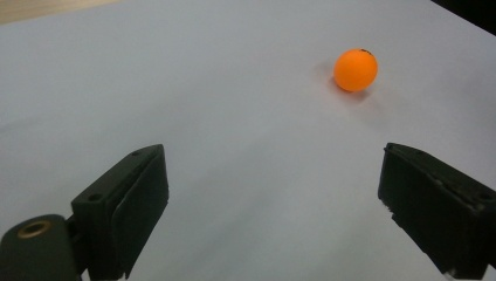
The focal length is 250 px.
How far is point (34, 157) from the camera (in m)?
0.172
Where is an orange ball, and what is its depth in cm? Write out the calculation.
Pixel: (356, 67)
Endpoints: (355, 49), (355, 90)
Size in pixels = 90 − 49 = 41 px
Actual size ≈ 3.7 cm
Distance = focal length × actual size ÷ size in pixels = 250 × 3.7 ÷ 41 = 22.6 cm
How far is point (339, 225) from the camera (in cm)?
18.0
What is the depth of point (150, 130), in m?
0.198
